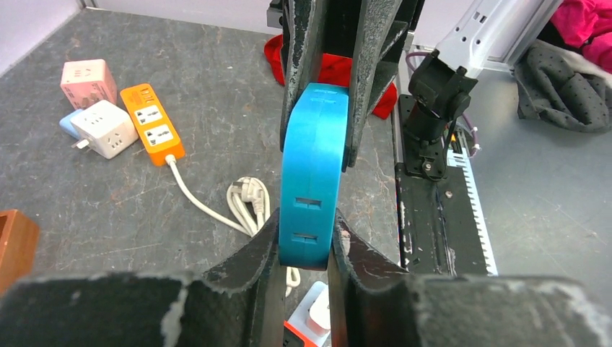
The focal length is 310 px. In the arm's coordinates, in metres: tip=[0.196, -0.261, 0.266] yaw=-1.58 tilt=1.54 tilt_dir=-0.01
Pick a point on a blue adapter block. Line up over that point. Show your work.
Blue adapter block: pixel (315, 137)
Going straight down, the gripper lands at: (306, 213)
Error right in the picture ≈ -0.002 m
Error up in the picture ≈ -0.019 m, ignoring height (the point only appears above the landing spot because of the viewpoint)
Picture right, in the arm's axes = (cos(yaw), sin(yaw)) = (cos(-1.58), sin(-1.58)) = (-0.009, -1.000)
Picture up, in the arm's axes = (-sin(yaw), cos(yaw)) = (1.000, -0.009)
Move = error right × picture right + error up × picture up = -0.002 × (-0.009, -1.000) + (-0.019) × (1.000, -0.009) = (-0.019, 0.002) m
Goal = tip + move = (0.196, -0.261) + (-0.019, 0.002) = (0.177, -0.259) m
Distance to move = √((-0.019)² + 0.002²) = 0.019 m
Lined up to begin with (within 0.02 m)? 0.019 < 0.02, so yes
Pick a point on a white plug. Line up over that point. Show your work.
White plug: pixel (102, 124)
Going straight down, the gripper lands at: (306, 213)
Error right in the picture ≈ -0.278 m
Error up in the picture ≈ 0.245 m
Picture right, in the arm's axes = (cos(yaw), sin(yaw)) = (cos(-1.58), sin(-1.58)) = (-0.009, -1.000)
Picture up, in the arm's axes = (-sin(yaw), cos(yaw)) = (1.000, -0.009)
Move = error right × picture right + error up × picture up = -0.278 × (-0.009, -1.000) + 0.245 × (1.000, -0.009) = (0.248, 0.276) m
Goal = tip + move = (0.196, -0.261) + (0.248, 0.276) = (0.444, 0.015) m
Distance to move = √(0.248² + 0.276²) = 0.371 m
Lined up to begin with (within 0.02 m)? 0.371 ≥ 0.02, so no
